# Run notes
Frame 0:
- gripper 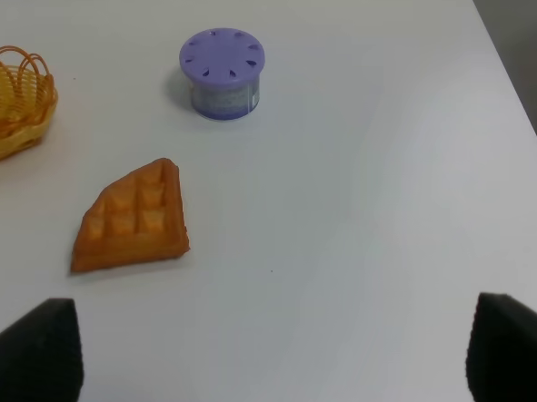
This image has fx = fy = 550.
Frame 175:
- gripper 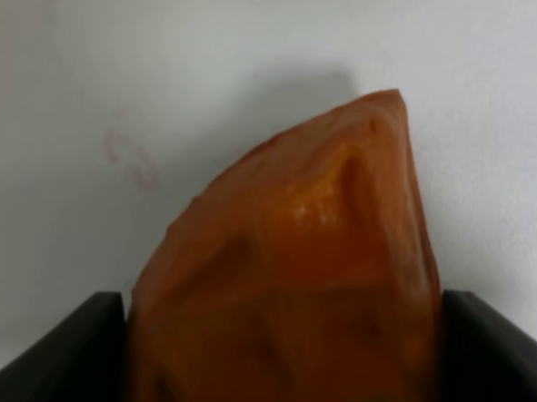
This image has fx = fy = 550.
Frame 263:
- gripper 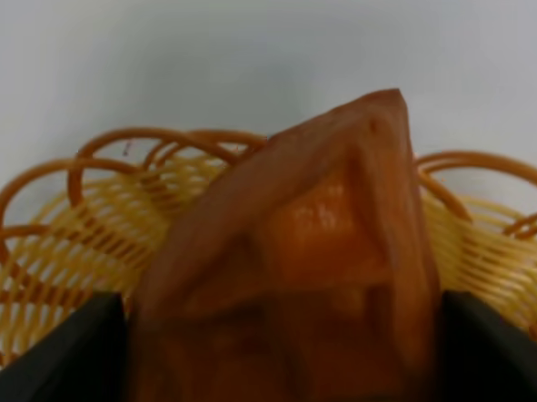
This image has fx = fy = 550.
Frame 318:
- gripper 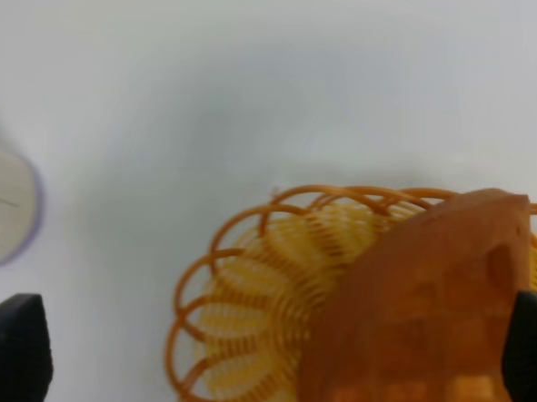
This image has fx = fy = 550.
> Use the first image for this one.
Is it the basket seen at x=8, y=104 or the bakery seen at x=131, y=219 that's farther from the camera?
basket
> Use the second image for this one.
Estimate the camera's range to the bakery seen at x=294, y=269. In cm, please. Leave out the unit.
8.8
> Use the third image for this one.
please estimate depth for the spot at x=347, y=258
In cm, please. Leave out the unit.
9.1
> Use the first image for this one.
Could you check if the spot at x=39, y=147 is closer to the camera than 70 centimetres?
Yes.
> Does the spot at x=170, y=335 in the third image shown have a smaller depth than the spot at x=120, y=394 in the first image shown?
Yes.
